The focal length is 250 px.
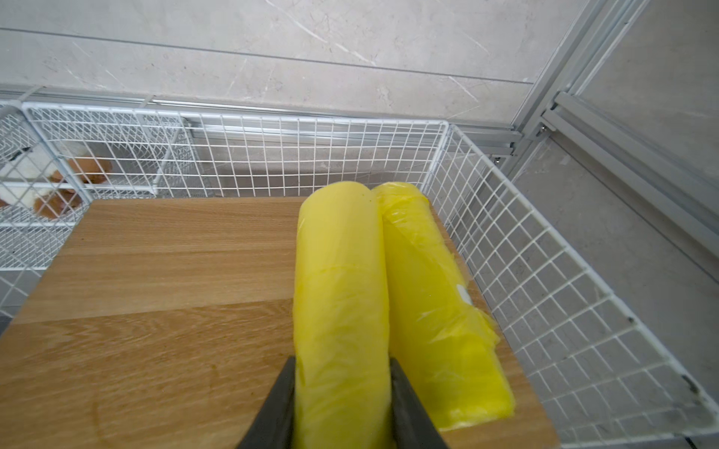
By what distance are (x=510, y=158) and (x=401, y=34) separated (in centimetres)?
23.0

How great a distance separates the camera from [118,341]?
0.450 ft

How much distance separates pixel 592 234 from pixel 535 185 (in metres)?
0.095

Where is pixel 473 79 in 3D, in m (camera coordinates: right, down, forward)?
(0.159, -0.169, 0.311)

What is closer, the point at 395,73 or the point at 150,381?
the point at 150,381

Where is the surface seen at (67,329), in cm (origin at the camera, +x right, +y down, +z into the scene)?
(-15.2, 5.4, 13.7)

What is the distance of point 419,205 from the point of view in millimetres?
138

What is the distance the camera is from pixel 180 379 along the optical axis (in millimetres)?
130

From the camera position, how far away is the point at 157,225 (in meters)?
0.189

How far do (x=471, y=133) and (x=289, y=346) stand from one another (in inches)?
13.10

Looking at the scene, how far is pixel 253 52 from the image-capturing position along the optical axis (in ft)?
0.866

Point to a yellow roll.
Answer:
(339, 280)

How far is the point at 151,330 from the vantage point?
0.468 feet

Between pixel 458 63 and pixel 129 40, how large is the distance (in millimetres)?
348

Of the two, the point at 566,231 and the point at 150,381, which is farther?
the point at 566,231

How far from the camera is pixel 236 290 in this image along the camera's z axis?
16.5cm

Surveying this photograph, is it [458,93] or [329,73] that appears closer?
[329,73]

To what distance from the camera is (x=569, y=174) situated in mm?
317
